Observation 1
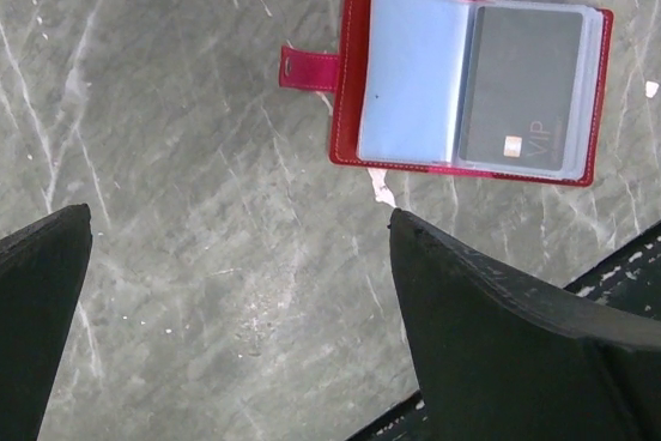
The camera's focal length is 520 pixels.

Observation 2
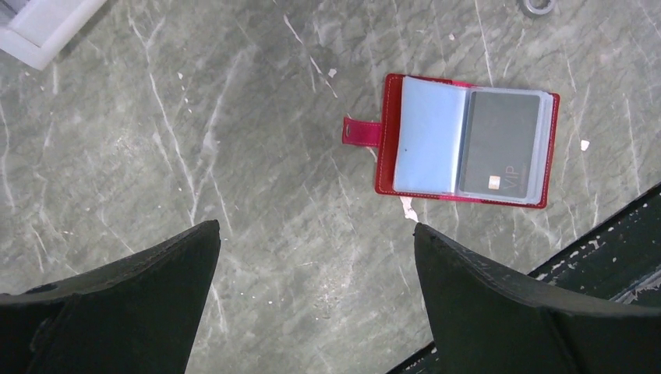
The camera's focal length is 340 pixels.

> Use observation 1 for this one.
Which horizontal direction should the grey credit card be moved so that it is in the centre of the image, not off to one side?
Left
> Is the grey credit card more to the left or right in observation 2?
Right
